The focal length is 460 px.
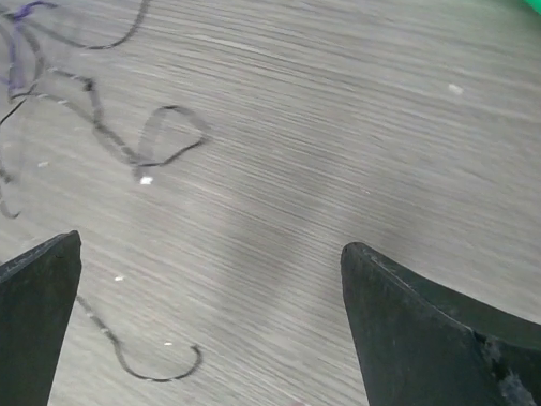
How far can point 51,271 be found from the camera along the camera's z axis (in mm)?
121

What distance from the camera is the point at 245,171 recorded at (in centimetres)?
25.8

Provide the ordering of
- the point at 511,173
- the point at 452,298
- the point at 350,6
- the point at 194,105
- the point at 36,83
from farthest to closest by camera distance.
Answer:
1. the point at 36,83
2. the point at 194,105
3. the point at 350,6
4. the point at 511,173
5. the point at 452,298

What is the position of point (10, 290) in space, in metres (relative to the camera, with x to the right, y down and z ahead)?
(-0.057, 0.019, 0.095)

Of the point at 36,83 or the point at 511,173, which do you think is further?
the point at 36,83

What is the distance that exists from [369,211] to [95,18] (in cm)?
21.0

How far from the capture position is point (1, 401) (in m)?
0.093

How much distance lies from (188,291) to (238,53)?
14.0 cm

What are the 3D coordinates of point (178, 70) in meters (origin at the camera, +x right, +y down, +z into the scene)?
(-0.055, -0.079, 0.271)

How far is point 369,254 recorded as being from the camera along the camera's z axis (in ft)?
0.434

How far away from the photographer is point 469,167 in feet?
0.754

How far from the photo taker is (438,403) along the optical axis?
0.091 metres

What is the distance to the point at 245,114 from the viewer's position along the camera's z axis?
0.259m

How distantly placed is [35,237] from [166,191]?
10.2 centimetres

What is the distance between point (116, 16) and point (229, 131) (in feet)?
0.364

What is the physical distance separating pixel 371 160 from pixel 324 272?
0.062m

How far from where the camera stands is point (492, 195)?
22.7 cm

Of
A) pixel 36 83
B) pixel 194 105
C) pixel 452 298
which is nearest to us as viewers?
pixel 452 298

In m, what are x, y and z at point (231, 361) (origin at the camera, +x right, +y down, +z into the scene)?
(-0.022, 0.087, 0.256)

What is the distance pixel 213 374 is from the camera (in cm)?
25.8

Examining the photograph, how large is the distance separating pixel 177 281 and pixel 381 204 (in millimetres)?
121

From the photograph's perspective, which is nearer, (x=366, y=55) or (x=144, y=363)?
(x=366, y=55)

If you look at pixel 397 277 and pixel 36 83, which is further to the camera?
pixel 36 83
